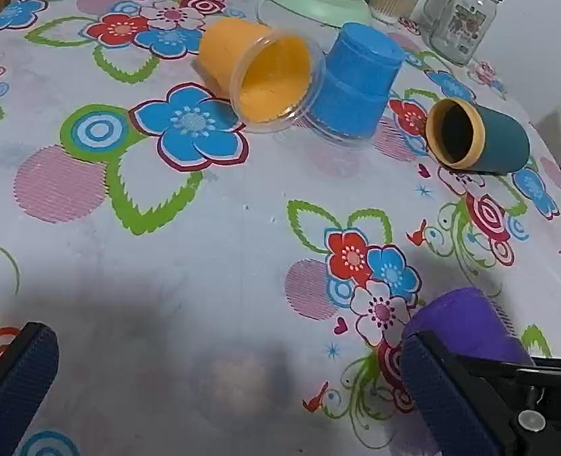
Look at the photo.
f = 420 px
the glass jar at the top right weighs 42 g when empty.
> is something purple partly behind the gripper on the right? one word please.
yes
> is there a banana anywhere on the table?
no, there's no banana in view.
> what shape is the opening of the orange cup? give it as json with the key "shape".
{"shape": "round"}
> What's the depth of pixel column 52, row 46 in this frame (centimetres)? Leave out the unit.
28.9
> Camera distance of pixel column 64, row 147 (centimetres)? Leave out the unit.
23.0
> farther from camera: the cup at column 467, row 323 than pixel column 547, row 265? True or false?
False
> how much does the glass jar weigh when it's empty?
42 g
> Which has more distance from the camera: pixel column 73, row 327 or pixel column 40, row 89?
pixel column 40, row 89
